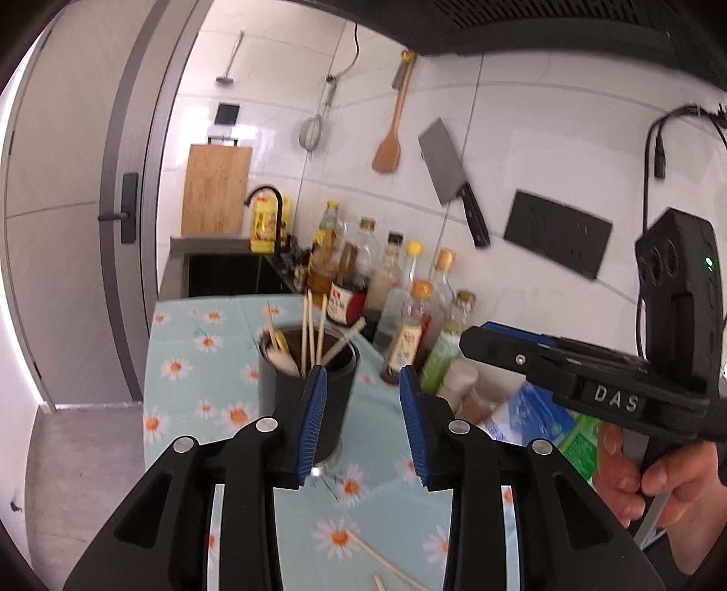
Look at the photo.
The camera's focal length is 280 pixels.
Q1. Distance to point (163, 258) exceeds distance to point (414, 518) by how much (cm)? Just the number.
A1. 64.9

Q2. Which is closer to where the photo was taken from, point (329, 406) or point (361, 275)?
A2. point (329, 406)

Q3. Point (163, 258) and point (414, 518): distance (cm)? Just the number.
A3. 118.2

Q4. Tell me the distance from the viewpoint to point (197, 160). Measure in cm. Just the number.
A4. 80.6

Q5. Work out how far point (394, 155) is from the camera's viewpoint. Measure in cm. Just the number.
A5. 60.9

